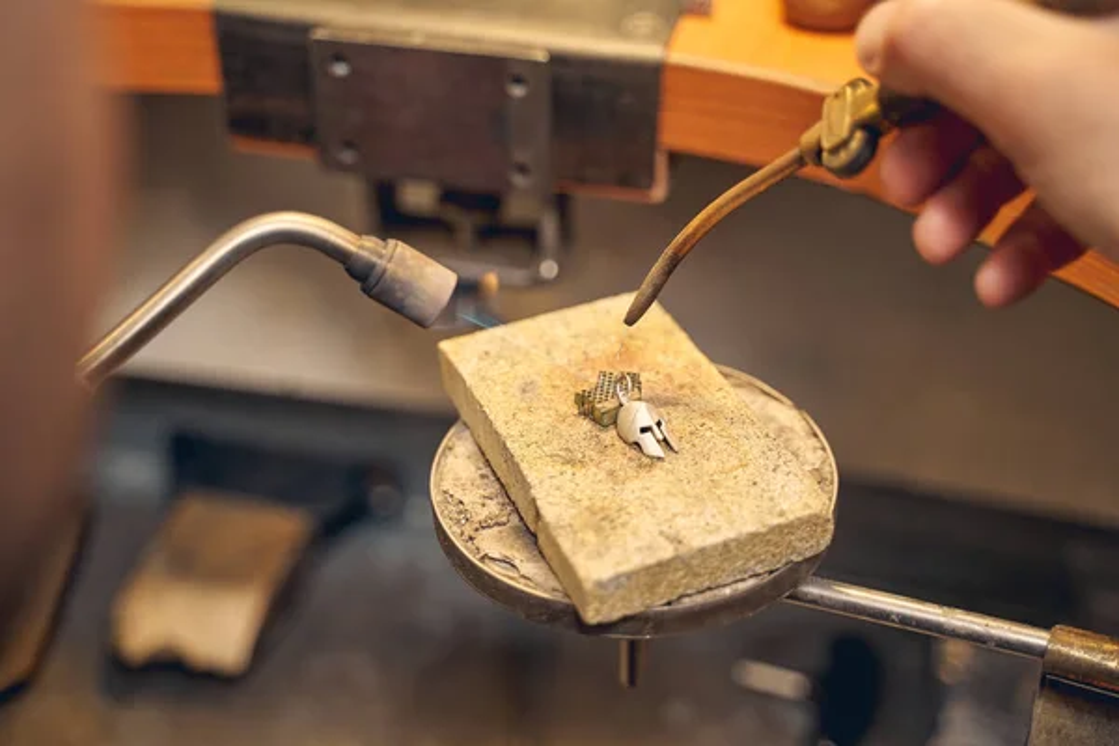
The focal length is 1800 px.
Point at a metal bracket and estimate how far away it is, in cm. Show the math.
Pixel: (433, 110)
Endpoints: (314, 88), (549, 133)
Span in pixels = sqrt((549 - 314)**2 + (133 - 88)**2) = 239 px
Physical span ~ 8.3 cm
Depth = focal length * physical span / span in pixels = 1800 * 8.3 / 239 = 62.5 cm
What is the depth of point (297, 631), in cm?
84.6
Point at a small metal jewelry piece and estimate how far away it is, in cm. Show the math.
Pixel: (642, 424)
Endpoints: (616, 385), (663, 457)
Span in pixels = sqrt((663 - 616)**2 + (457 - 385)**2) = 86 px
Physical span ~ 2.3 cm
Depth = focal length * physical span / span in pixels = 1800 * 2.3 / 86 = 48.1 cm
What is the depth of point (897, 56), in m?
0.46
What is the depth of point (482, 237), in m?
0.73
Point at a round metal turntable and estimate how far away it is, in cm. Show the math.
Pixel: (532, 579)
Endpoints: (442, 545), (834, 504)
Span in pixels = sqrt((834 - 442)**2 + (545 - 504)**2) = 394 px
Physical span ~ 10.3 cm
Depth = focal length * physical span / span in pixels = 1800 * 10.3 / 394 = 47.1 cm
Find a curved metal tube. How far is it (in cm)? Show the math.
Pixel: (262, 232)
Endpoints: (79, 362), (452, 273)
Span in pixels = sqrt((452 - 79)**2 + (362 - 273)**2) = 383 px
Physical span ~ 10.5 cm
Depth = focal length * physical span / span in pixels = 1800 * 10.5 / 383 = 49.3 cm
